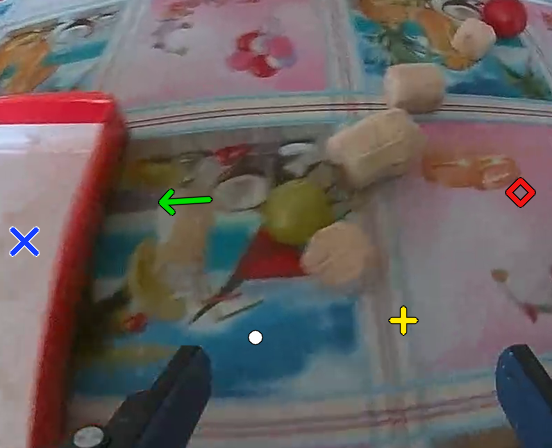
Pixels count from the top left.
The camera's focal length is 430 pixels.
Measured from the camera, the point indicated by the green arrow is 0.189 meters away.
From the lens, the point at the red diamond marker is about 0.181 meters away.
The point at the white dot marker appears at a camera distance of 0.157 meters.
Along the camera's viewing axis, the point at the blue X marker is 0.181 meters out.
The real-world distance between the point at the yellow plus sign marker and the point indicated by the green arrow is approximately 0.116 meters.
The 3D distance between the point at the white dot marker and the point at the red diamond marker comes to 0.140 meters.
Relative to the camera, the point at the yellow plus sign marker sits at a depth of 0.156 meters.
